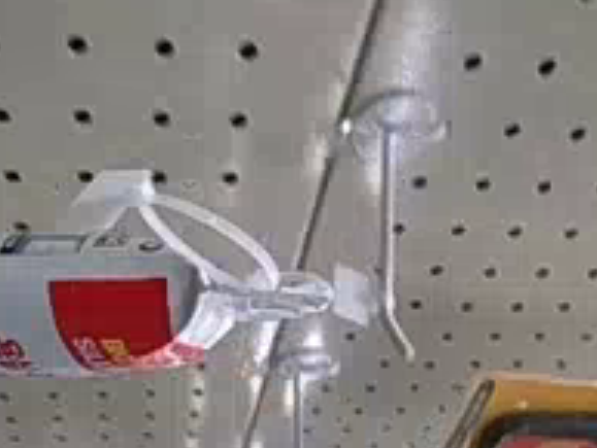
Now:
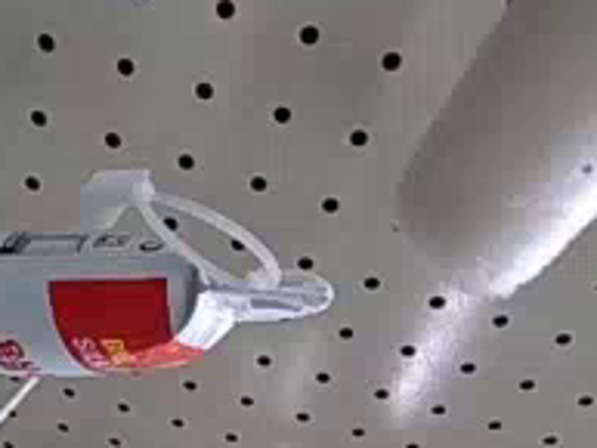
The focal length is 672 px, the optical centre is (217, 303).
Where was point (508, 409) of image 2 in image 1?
[168, 91]
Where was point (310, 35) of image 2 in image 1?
out of view
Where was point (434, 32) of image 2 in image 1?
out of view
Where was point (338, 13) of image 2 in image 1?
out of view
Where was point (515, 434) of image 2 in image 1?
[195, 123]
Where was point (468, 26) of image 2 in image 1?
out of view
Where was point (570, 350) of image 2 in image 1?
out of view
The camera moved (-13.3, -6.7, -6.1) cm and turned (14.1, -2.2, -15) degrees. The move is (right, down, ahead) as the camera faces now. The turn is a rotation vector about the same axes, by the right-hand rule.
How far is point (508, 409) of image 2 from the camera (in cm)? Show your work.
Match in image 1: (168, 91)
Lens distortion: small
Corrected for the turn = (168, 91) rotated by (-14.1, 2.2, 15) degrees = (228, 259)
Parallax in x = 228 − 508 = -280 px
Pixels from centre = 228 − 217 = 11 px
Depth = (focal length × move right − pixels from centre × move ahead) / parallax = (672 × (-13.3) − 11 × (-6.1)) / (-280) = (-8937.6 − (-67.1)) / (-280) = -8870.5 / (-280) = 31.7 cm
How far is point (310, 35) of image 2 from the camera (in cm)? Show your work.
Match in image 1: out of view, so can't triangulate
Depth ≈ 23.8 cm
